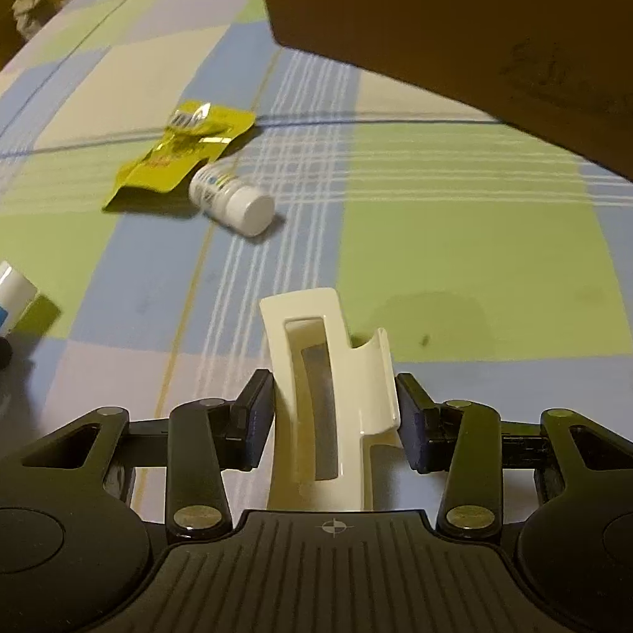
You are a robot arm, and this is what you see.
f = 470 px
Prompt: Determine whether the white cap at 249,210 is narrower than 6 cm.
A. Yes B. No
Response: A.

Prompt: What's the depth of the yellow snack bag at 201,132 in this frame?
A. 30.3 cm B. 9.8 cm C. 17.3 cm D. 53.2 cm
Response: A.

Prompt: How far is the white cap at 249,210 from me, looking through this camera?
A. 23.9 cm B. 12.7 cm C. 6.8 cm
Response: A.

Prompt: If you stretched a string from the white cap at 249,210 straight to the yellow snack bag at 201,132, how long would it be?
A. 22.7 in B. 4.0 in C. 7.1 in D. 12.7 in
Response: B.

